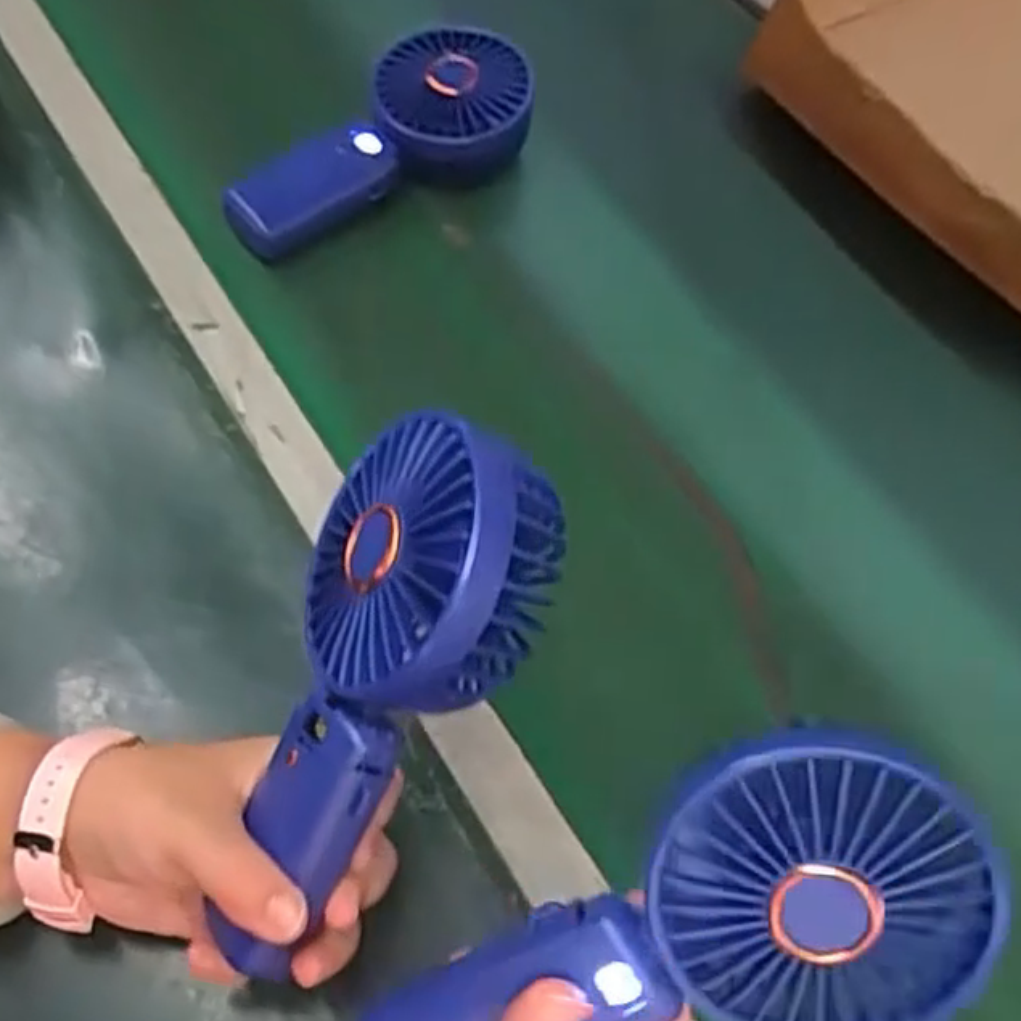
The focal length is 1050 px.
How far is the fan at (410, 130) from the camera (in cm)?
57.5
